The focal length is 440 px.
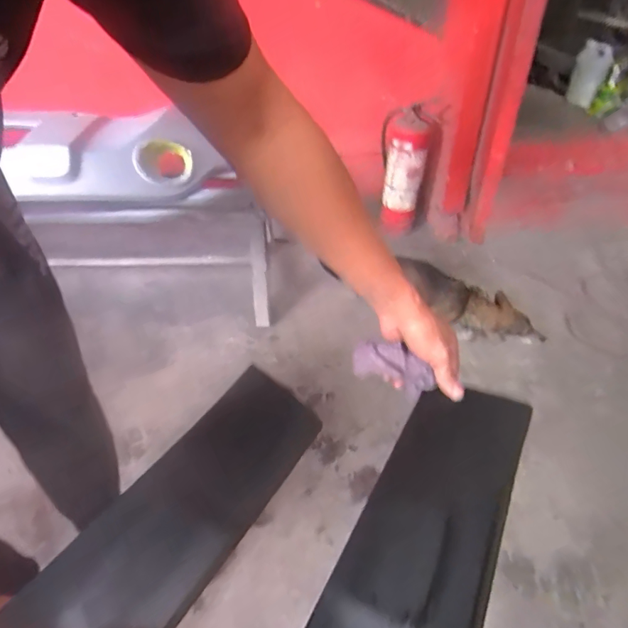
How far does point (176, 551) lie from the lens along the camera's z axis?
0.409m

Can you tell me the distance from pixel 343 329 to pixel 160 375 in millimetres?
545

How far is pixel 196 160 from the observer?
1.219 metres

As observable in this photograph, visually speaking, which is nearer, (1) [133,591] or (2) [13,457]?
(1) [133,591]

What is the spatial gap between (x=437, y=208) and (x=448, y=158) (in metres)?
0.184

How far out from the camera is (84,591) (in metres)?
0.381

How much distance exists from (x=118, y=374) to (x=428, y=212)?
1.236 meters

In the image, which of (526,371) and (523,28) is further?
(526,371)

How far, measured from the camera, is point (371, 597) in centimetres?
37.6

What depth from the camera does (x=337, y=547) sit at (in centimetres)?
88.3

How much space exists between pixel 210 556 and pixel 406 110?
1.447 meters

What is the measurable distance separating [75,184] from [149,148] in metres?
0.270

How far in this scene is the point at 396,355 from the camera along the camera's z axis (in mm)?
543

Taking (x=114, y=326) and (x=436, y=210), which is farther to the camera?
(x=436, y=210)

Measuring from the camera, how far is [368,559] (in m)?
0.400

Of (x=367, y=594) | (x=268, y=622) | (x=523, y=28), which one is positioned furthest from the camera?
(x=523, y=28)

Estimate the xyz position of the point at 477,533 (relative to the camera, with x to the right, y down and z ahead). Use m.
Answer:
(0.155, 0.208, 0.416)

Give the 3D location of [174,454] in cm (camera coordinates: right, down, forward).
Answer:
(-15.4, 15.5, 48.3)

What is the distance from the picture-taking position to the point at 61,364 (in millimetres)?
537

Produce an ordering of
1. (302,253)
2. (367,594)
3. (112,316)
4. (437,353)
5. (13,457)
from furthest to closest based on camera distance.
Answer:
1. (302,253)
2. (112,316)
3. (13,457)
4. (437,353)
5. (367,594)

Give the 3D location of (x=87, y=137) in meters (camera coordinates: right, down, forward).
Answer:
(-0.565, -0.441, 1.094)

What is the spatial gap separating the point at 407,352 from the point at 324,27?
1.512 metres

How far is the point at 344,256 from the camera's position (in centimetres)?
45.1
